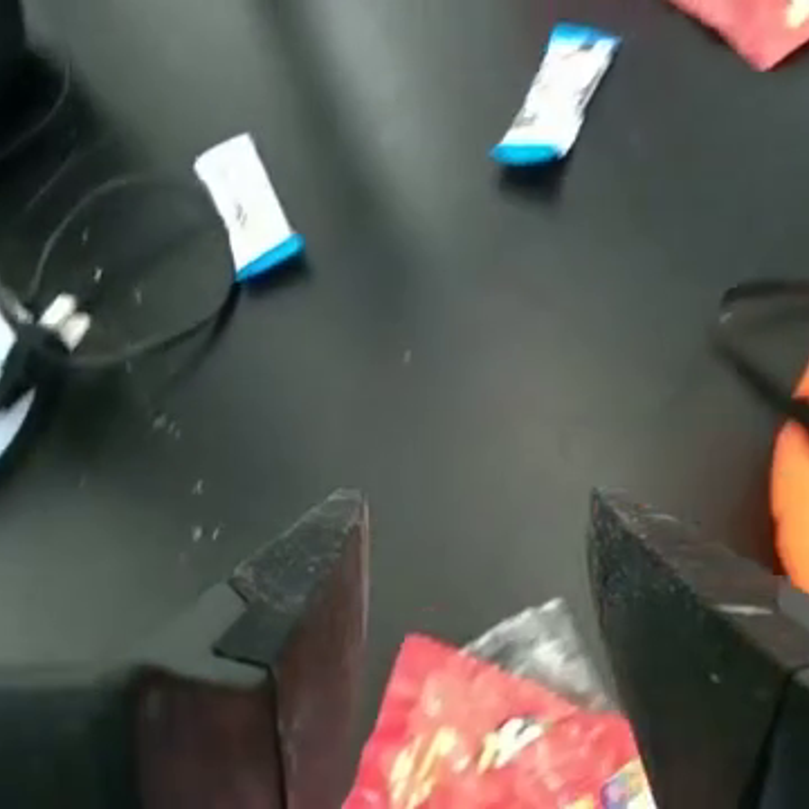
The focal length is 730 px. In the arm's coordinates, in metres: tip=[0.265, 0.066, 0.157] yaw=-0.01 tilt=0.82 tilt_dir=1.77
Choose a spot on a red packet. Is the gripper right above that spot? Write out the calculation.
Red packet: pixel (479, 731)
Spot straight below the gripper: (545, 646)
Offset right in the image ≈ -0.022 m
Offset up in the image ≈ -0.027 m
Image right, in the arm's axes = (cos(yaw), sin(yaw)) = (cos(-0.01), sin(-0.01)) = (1.000, -0.010)
Image up, in the arm's axes = (-sin(yaw), cos(yaw)) = (0.010, 1.000)
Move = offset right * image right + offset up * image up = -0.022 * (1.000, -0.010) + (-0.027) * (0.010, 1.000) = (-0.022, -0.027) m
New position = tip + move = (0.265, 0.066) + (-0.022, -0.027) = (0.243, 0.039) m
Length of the move = sqrt((-0.022)^2 + (-0.027)^2) = 0.035 m
Lined up (within 0.02 m)? 0.035 >= 0.02, so no
